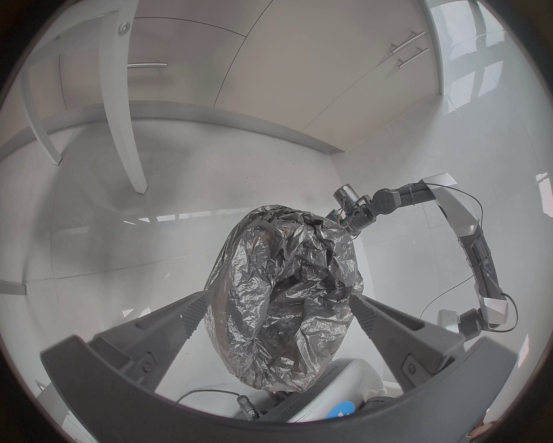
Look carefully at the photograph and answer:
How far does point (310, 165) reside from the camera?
30.07 inches

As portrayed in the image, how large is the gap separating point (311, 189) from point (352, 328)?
69.6 centimetres

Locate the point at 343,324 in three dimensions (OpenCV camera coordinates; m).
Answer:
(0.093, 0.144, 0.174)

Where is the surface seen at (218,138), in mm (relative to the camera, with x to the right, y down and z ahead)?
(-213, -301, 478)

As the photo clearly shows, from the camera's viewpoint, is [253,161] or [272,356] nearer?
[272,356]

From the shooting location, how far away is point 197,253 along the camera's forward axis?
344 millimetres

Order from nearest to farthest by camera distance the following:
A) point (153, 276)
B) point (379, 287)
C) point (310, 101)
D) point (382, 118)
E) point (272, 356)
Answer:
point (272, 356), point (153, 276), point (310, 101), point (382, 118), point (379, 287)

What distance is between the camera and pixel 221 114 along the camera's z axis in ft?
1.482

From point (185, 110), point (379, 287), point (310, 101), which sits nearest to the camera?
point (185, 110)

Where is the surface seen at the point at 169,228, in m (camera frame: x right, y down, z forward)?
(-0.266, 0.016, 0.321)

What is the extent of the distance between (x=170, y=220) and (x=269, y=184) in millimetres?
354

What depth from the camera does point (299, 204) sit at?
0.614 m

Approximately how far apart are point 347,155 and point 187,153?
0.901m

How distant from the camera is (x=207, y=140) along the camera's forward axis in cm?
45.1

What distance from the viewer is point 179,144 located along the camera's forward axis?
387 mm

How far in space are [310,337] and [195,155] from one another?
530 mm

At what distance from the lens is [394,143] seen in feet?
2.055

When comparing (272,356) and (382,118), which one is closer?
(272,356)

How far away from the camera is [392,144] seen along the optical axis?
63.4 cm

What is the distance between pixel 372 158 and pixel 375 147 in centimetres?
6.7

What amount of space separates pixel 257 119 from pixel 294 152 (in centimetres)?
26.0

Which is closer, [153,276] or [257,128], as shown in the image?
[153,276]

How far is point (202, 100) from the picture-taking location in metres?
0.331
